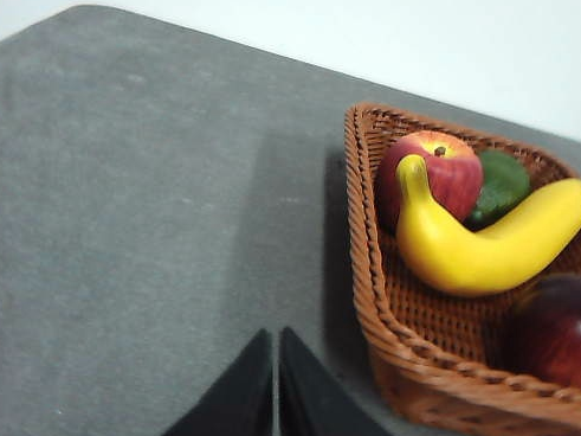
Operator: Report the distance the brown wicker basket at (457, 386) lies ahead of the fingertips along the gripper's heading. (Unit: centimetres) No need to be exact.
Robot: 7 cm
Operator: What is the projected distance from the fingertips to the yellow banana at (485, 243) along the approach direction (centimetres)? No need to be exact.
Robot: 18 cm
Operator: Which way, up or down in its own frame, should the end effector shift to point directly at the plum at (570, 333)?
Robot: down
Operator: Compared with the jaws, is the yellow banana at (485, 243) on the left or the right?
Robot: right
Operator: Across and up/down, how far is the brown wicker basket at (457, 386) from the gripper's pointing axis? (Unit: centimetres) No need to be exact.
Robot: 7 cm right, then 7 cm down
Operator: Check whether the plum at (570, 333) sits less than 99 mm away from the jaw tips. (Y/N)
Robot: N
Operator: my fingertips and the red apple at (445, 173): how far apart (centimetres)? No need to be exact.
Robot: 25 cm
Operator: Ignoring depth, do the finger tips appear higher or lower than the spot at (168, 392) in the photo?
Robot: higher
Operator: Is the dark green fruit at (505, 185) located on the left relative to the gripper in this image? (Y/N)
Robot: N
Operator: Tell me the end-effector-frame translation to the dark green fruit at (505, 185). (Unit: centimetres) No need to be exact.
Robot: 16 cm right, then 4 cm down, then 26 cm forward
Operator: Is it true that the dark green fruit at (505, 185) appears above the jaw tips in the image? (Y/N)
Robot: Y
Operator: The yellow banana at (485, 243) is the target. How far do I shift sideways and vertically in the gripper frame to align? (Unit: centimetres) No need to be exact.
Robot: 12 cm right, then 6 cm down
